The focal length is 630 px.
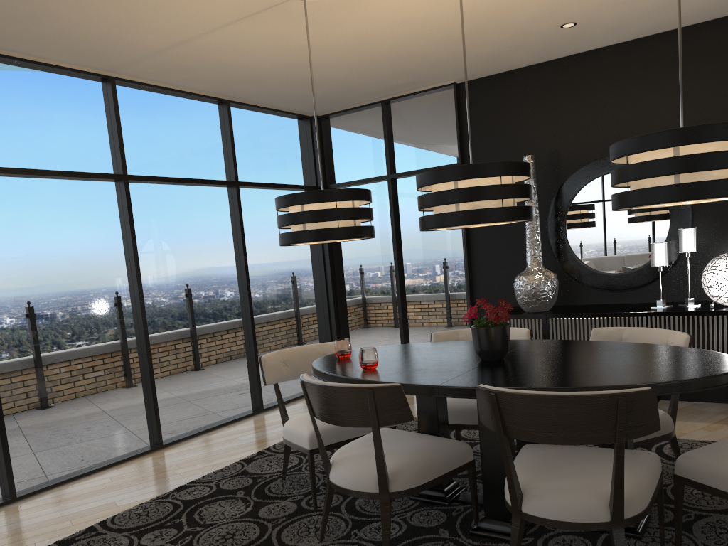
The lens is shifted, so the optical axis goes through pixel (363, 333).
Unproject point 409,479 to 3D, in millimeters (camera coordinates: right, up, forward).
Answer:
(195, -624, 2675)

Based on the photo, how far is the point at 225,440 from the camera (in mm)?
4869

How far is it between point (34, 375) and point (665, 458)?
3.91 metres

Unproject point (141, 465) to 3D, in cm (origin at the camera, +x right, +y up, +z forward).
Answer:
(-157, -93, 442)

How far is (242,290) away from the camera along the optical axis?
18.2ft

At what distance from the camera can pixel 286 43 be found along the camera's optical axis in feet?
13.4

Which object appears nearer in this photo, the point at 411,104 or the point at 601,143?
the point at 601,143

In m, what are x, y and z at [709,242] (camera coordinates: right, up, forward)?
(2.52, 0.66, 4.58)

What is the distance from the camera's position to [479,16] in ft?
12.9

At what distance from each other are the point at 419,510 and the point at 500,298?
2.79m

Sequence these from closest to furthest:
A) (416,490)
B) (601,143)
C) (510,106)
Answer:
(416,490) → (601,143) → (510,106)

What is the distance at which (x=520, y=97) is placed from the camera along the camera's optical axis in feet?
17.0

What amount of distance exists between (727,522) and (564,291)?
8.95 ft

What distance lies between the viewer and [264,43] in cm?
406

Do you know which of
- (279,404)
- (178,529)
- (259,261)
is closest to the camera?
(178,529)

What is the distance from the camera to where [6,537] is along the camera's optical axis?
132 inches

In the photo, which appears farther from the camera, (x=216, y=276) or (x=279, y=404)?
(x=216, y=276)

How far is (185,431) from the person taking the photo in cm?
503

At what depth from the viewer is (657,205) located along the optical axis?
256cm

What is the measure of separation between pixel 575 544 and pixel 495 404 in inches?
34.6

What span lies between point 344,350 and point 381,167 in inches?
121

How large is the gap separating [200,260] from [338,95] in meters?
1.91

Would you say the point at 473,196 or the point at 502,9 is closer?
the point at 473,196
